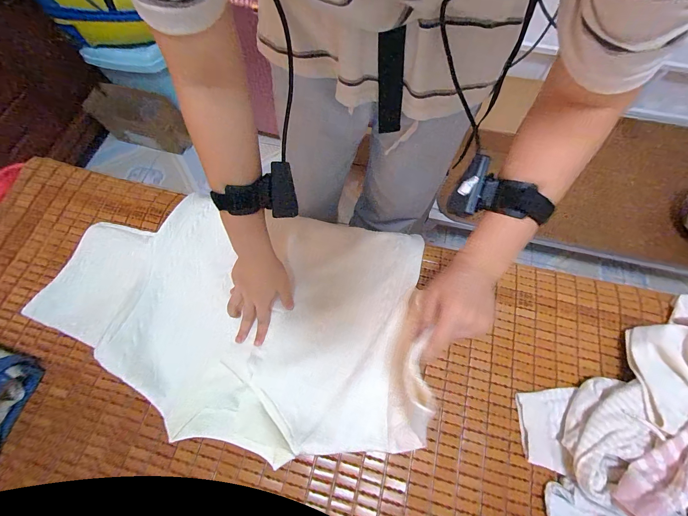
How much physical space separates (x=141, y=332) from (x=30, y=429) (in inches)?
7.76

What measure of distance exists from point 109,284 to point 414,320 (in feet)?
1.648

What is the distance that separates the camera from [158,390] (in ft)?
1.476

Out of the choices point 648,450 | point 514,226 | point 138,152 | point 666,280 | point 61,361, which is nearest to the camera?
point 514,226

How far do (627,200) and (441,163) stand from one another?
3.698 ft

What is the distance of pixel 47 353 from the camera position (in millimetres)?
487

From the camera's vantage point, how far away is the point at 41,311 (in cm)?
48.2

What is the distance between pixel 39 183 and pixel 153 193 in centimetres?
23.5

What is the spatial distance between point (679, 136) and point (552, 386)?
1297 mm

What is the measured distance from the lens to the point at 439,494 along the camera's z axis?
0.410 m

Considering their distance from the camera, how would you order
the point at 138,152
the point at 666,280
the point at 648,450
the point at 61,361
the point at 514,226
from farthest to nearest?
the point at 138,152, the point at 666,280, the point at 61,361, the point at 648,450, the point at 514,226

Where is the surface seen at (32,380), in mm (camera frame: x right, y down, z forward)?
(-473, 186, 465)

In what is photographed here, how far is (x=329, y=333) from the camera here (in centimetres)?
48.9

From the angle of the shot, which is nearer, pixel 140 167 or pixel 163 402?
pixel 163 402

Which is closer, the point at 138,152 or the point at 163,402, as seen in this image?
the point at 163,402

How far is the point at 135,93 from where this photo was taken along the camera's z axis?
3.978 ft

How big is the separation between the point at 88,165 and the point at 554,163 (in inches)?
65.76

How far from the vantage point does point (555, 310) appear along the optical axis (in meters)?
0.498

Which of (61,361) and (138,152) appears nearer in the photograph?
(61,361)

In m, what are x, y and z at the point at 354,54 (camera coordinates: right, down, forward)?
(0.013, -0.243, 0.366)

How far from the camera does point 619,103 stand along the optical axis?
27.1 centimetres

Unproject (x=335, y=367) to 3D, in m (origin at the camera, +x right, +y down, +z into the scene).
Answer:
(-0.013, 0.167, 0.466)

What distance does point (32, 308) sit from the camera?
0.480 m
